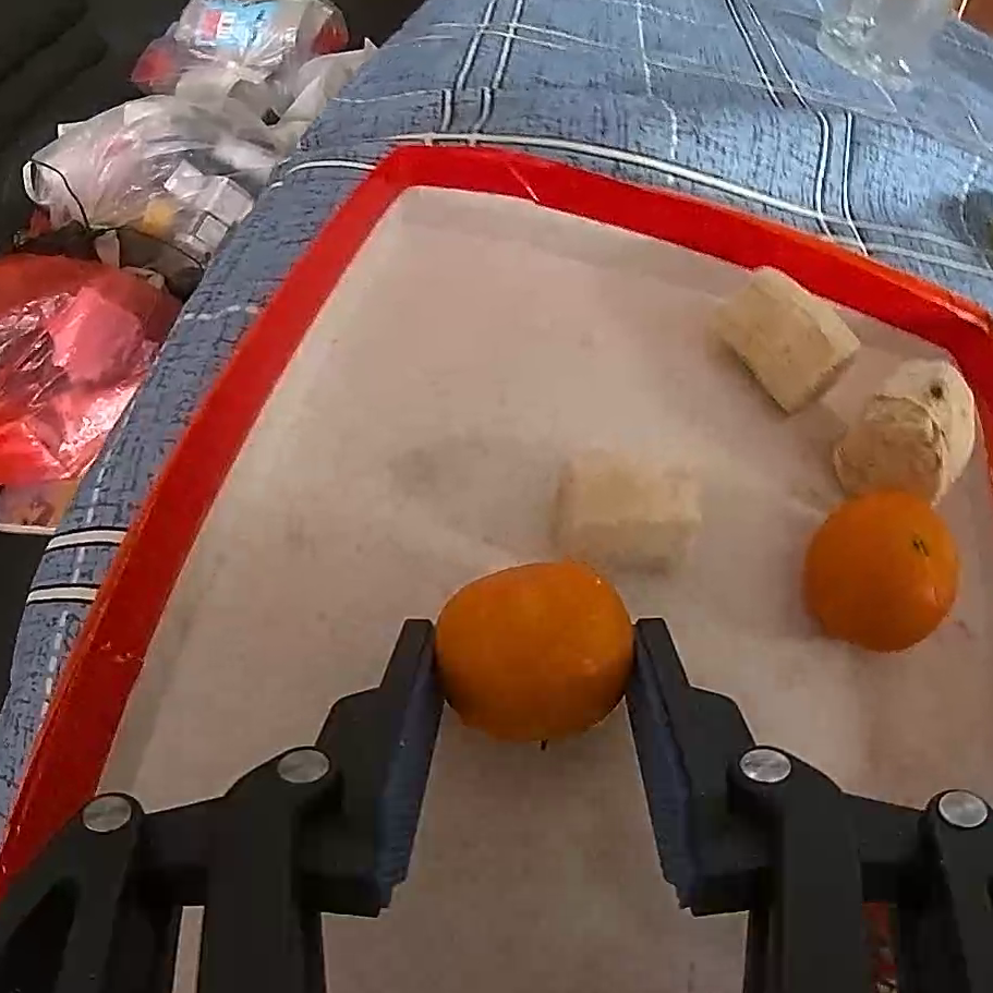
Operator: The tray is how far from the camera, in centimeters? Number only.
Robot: 17.5
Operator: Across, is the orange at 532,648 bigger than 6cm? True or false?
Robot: False.
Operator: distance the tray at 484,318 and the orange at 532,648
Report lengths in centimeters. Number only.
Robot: 10.0
